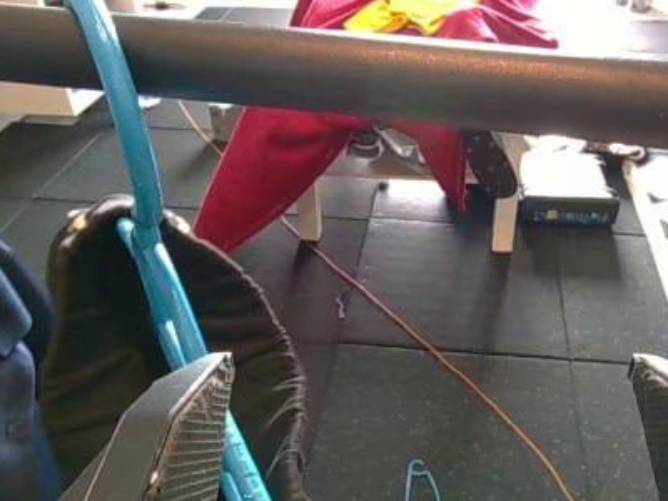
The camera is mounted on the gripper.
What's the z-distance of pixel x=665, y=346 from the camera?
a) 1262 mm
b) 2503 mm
a)
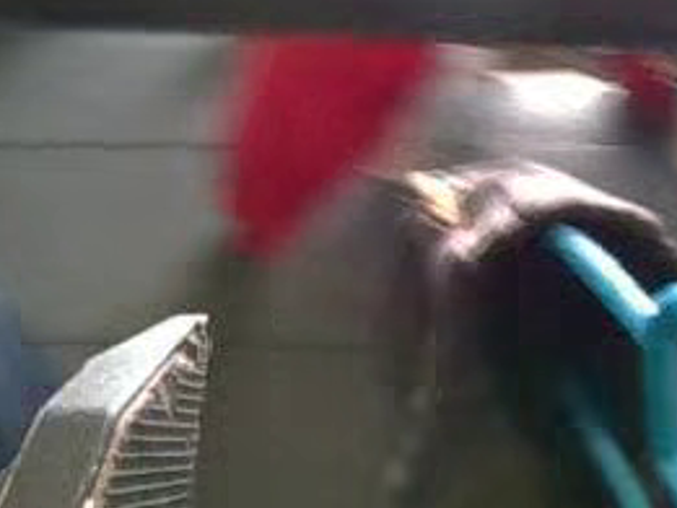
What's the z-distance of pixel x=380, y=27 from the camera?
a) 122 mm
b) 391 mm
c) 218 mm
a)
